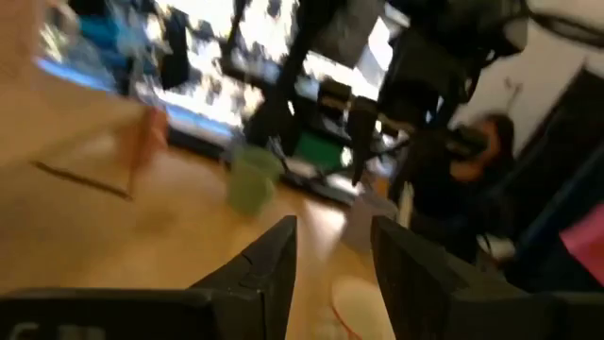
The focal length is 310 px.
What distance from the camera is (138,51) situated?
2.077 m

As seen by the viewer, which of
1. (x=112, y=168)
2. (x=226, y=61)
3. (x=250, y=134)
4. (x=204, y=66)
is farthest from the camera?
(x=204, y=66)

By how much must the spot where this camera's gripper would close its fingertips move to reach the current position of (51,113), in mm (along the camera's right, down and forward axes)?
(-264, -79, 193)

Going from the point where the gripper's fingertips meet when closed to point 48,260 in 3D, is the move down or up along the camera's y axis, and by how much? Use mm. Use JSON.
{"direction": "down", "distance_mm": 76}

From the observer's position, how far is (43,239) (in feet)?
1.143

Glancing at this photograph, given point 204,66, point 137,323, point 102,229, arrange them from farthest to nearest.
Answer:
1. point 204,66
2. point 102,229
3. point 137,323

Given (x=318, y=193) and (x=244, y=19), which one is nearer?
(x=318, y=193)

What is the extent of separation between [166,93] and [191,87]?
0.320 m

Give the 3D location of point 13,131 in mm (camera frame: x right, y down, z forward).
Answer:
(-245, -35, 254)

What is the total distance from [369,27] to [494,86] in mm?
2280

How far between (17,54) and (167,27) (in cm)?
270.9

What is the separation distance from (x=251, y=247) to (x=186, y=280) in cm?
34.9

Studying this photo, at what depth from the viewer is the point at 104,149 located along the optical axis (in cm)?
55.8

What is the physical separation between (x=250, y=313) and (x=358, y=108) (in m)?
0.296

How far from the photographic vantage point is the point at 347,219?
0.607m

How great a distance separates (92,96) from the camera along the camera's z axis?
0.378m

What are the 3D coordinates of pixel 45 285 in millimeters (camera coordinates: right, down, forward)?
(-261, 113, 305)

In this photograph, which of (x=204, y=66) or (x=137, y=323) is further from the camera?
(x=204, y=66)

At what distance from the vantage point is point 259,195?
1.784ft

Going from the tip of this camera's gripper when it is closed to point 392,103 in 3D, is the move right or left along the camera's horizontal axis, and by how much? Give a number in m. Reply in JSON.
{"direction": "right", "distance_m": 0.083}

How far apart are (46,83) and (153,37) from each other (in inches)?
93.28

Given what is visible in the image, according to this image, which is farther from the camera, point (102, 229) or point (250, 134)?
point (250, 134)

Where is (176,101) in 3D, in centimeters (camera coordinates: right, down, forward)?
(-116.2, -64.6, 274.4)

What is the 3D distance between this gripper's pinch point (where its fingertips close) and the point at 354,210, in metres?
0.494

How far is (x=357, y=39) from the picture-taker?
113.8cm

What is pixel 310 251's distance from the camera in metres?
0.537

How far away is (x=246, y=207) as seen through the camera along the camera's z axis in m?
0.557
